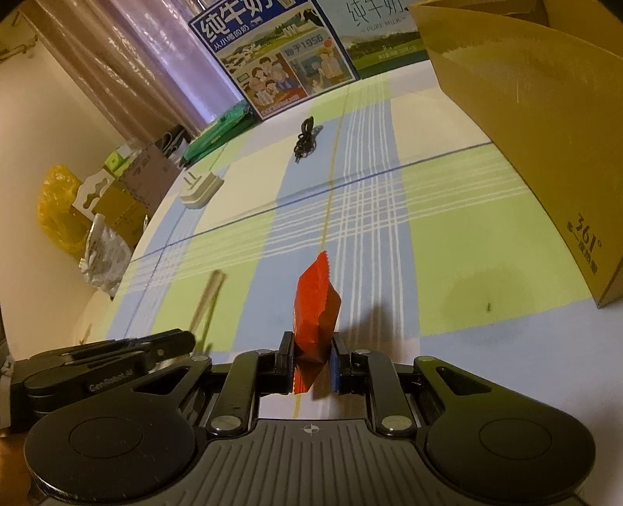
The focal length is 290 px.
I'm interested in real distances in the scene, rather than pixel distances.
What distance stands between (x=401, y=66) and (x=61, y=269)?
181.5cm

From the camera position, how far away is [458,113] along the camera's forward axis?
26.4 centimetres

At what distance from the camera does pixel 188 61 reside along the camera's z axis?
115.4cm

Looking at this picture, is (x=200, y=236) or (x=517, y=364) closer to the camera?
(x=517, y=364)

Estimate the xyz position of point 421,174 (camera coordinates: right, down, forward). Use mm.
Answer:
(99, -85, 238)

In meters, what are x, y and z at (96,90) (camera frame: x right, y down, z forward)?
(-1.382, -1.152, 1.210)

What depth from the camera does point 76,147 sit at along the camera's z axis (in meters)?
1.28

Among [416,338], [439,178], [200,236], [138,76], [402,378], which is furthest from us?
[138,76]

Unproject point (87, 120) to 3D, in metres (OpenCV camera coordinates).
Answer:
(-1.516, -1.006, 1.331)

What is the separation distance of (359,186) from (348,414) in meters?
0.20

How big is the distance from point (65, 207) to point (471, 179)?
1630 millimetres

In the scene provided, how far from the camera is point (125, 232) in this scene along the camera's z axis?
43.61 inches

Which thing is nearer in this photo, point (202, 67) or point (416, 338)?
point (416, 338)

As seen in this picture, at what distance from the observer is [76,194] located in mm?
1104

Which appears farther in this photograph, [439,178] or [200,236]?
[200,236]

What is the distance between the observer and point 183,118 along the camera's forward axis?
1.38 metres

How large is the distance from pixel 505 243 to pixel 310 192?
0.20 m

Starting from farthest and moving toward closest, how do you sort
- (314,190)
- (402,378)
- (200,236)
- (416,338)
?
(200,236)
(314,190)
(416,338)
(402,378)

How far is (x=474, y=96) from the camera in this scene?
20.0cm

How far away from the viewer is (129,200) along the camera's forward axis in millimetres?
1023

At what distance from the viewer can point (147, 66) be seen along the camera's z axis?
1.12m

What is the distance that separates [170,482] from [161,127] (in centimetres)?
198.7

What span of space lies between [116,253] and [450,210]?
122.6 centimetres
